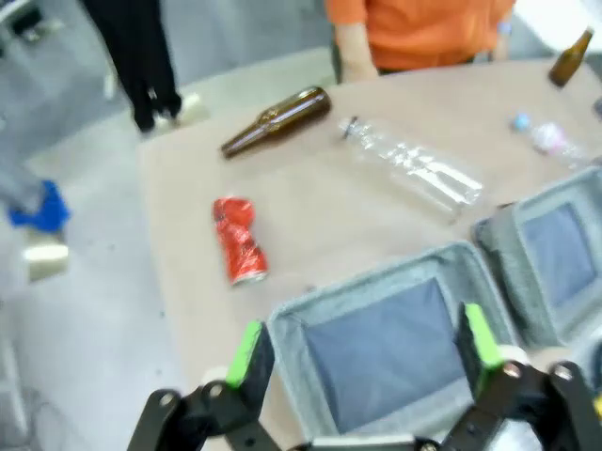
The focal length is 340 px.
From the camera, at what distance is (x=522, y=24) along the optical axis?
73.9 centimetres

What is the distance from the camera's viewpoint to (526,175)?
53.7cm

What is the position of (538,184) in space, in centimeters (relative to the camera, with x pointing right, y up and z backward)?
(44.9, 8.7, -53.2)

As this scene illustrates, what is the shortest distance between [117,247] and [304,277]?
124.4cm

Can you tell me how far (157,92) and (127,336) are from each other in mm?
1010

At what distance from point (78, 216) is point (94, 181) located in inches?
7.75

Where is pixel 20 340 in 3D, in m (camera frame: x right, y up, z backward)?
(-1.386, -0.544, -1.208)

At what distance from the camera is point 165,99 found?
125.4cm

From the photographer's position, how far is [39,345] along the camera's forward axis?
121.2 cm

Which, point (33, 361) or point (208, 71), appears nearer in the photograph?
point (33, 361)

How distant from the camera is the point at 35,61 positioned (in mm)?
1836

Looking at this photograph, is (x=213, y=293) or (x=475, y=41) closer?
(x=213, y=293)

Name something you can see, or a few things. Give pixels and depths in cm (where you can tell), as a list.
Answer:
- red can (241, 241): 43.9 cm
- clear bottle (414, 168)

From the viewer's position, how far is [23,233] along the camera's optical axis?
1403 mm

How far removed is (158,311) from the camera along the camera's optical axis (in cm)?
130.2

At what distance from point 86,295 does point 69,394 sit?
47.3cm

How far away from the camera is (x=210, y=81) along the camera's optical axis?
1670mm

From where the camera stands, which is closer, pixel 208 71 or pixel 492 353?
pixel 492 353
